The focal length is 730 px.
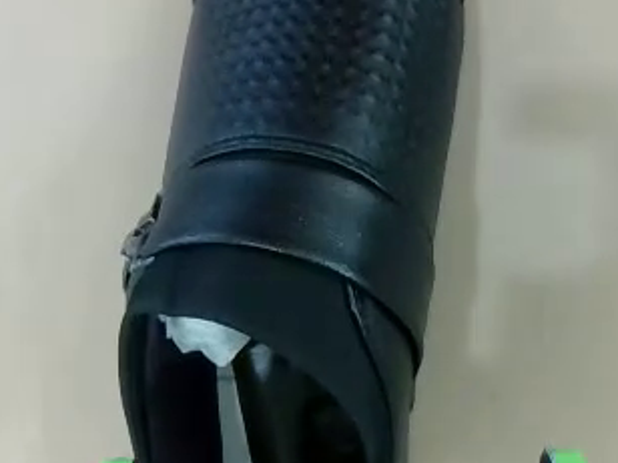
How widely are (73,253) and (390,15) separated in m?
0.158

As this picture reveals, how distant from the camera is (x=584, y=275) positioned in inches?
8.49

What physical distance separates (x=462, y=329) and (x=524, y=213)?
0.042 metres

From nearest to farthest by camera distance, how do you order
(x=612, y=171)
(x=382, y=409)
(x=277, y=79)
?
(x=382, y=409)
(x=277, y=79)
(x=612, y=171)

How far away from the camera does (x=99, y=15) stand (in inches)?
10.04

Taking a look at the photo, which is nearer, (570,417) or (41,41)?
(570,417)

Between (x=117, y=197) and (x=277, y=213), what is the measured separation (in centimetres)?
12.4

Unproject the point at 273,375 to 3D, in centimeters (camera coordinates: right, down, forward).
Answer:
(-0.9, 3.5, 17.6)

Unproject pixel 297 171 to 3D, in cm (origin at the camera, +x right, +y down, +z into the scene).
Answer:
(-0.2, -1.3, 15.9)

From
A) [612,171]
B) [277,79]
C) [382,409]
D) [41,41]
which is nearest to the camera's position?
[382,409]

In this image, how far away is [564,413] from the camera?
22.2cm

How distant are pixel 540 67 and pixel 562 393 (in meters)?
0.104

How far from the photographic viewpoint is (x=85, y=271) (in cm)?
26.9

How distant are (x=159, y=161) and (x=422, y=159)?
11.3 cm

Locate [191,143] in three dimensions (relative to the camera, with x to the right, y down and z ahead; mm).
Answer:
(-29, -22, 177)

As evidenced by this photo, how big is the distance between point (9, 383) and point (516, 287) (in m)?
0.210

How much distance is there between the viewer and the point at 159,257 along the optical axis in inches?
6.34

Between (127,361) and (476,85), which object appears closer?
(127,361)

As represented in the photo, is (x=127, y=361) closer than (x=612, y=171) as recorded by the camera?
Yes

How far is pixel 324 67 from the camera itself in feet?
0.556

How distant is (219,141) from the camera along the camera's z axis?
170 millimetres

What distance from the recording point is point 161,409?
180 millimetres

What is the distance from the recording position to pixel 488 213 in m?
0.223
